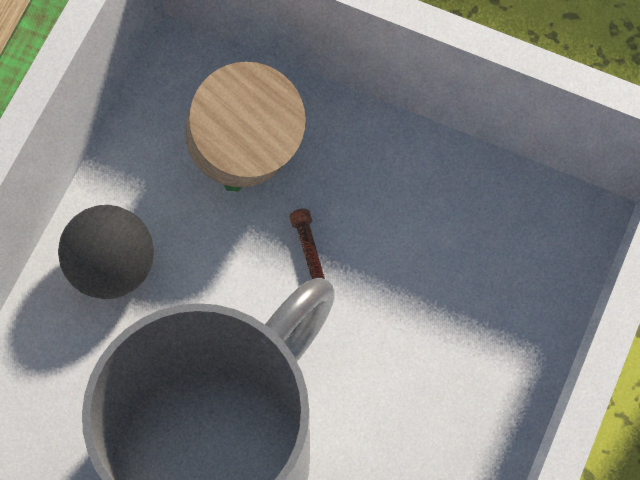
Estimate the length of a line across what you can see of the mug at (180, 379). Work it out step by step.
Physical size: about 7.8 cm
Opposite edges: (89, 379), (303, 379)
Size in pixels = 303 - 89 = 214 px
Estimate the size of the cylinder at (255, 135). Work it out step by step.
Physical size: about 4.8 cm
Opposite edges: (202, 82), (284, 164)
Size in pixels = sqrt((284 - 202)^2 + (164 - 82)^2) = 116 px
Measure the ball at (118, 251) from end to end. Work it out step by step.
Physical size: about 3.9 cm
Opposite edges: (58, 251), (153, 251)
Size in pixels = 153 - 58 = 95 px
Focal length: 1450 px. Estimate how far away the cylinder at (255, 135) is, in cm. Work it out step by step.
Depth = focal length * physical size / size in pixels = 1450 * 4.8 / 116 = 60.0 cm
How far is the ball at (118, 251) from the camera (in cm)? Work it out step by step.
Depth = focal length * physical size / size in pixels = 1450 * 3.9 / 95 = 59.5 cm
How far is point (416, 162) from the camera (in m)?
0.65
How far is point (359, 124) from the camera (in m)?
0.65
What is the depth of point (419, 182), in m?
0.64
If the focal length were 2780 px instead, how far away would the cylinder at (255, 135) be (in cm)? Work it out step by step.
Depth = focal length * physical size / size in pixels = 2780 * 4.8 / 116 = 115.0 cm
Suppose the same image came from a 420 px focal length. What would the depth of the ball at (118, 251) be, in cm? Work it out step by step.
Depth = focal length * physical size / size in pixels = 420 * 3.9 / 95 = 17.2 cm
